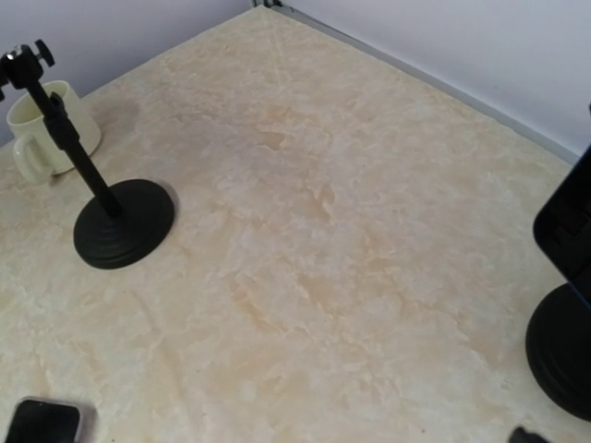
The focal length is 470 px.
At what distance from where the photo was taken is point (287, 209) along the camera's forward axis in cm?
45.4

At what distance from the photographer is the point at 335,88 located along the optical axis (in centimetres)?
56.9

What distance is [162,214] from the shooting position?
46.9 centimetres

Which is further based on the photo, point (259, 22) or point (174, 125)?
point (259, 22)

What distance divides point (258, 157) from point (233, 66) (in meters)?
0.212

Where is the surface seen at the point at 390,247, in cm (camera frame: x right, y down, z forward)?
(8.6, 2.2, 40.2)

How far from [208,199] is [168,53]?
365 millimetres

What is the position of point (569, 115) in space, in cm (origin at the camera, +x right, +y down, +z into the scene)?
(28.3, -10.8, 43.2)

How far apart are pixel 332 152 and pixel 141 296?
242 millimetres

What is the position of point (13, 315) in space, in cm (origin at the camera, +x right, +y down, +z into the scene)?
(-28.4, 9.5, 43.5)

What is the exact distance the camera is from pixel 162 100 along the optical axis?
635mm

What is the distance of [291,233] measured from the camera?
1.426ft

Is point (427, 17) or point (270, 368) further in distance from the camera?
point (427, 17)

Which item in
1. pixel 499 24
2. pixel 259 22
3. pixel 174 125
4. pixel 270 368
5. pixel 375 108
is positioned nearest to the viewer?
pixel 270 368

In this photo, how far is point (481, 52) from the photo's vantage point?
489 millimetres

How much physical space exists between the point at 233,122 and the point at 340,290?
10.82 inches

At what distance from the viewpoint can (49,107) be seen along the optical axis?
1.196 ft

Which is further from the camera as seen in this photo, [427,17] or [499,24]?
[427,17]

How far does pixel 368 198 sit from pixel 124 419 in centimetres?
29.0

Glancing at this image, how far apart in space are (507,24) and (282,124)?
0.271 metres

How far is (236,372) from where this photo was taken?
35.5 cm

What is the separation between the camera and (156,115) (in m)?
0.611

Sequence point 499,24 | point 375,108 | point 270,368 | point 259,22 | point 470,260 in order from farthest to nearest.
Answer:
point 259,22 > point 375,108 > point 499,24 > point 470,260 > point 270,368
